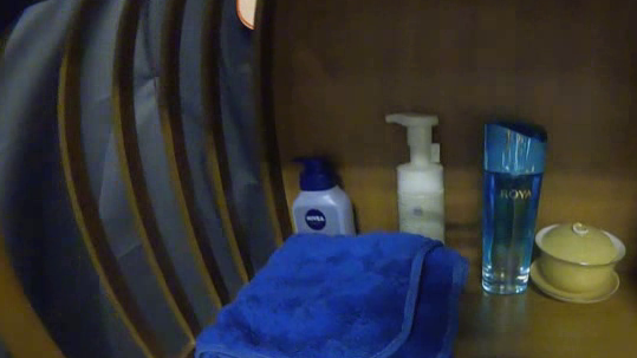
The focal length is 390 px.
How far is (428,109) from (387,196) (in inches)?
4.52

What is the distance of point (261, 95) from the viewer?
41.7 centimetres

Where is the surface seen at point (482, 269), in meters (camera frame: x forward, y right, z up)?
(0.336, 0.156, -0.100)

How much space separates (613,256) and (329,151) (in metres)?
0.310

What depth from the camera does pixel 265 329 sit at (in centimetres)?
24.9

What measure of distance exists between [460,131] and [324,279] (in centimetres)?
20.7

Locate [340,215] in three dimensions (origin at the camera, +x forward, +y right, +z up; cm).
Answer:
(39.7, 2.3, -4.3)

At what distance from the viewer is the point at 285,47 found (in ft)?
1.357

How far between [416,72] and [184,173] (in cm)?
23.4

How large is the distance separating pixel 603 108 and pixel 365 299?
11.40 inches

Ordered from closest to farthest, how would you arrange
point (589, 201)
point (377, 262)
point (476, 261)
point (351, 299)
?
point (351, 299) < point (377, 262) < point (589, 201) < point (476, 261)

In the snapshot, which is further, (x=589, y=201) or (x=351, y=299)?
(x=589, y=201)

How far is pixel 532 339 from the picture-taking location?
0.817 ft

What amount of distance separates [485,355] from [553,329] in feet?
0.232

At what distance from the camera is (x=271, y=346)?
0.235 m

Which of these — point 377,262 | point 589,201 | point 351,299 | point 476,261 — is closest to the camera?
point 351,299

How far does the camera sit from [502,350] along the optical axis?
24.7 cm

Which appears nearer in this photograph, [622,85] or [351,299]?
[351,299]

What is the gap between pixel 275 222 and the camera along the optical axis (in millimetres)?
453

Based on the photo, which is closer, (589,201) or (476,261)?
(589,201)

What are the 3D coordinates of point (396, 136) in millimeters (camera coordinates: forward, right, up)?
(386, 76, 49)

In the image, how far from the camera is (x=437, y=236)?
1.204ft

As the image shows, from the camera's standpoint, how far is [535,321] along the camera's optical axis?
0.270 meters
